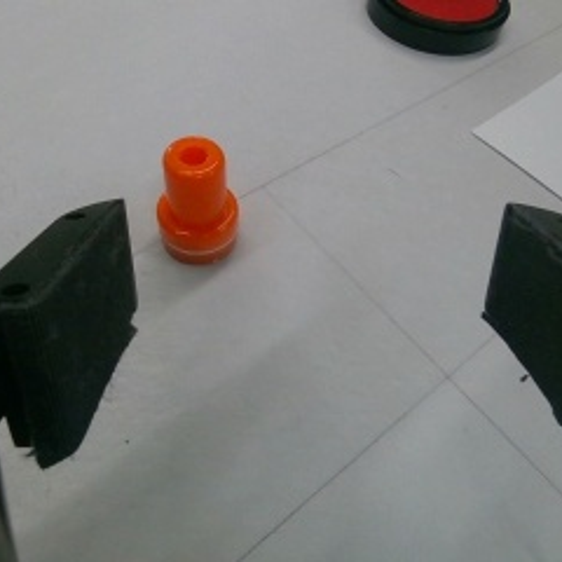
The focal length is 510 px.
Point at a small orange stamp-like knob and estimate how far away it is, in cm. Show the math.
Position in the image: (197, 204)
Edge pixels: (197, 136), (197, 263)
Apparent size = 263 - 136 = 127 px
Physical size ~ 3.9 cm
Distance from the camera = focal length * physical size / apparent size = 510 * 3.9 / 127 = 15.7 cm
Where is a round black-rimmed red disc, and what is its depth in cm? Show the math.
Position in the image: (439, 26)
Edge pixels: (378, 26), (499, 26)
Apparent size = 499 - 378 = 121 px
Physical size ~ 5.6 cm
Distance from the camera = focal length * physical size / apparent size = 510 * 5.6 / 121 = 23.6 cm
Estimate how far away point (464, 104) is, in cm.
22.0
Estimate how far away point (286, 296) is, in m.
0.161
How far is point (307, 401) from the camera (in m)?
0.144
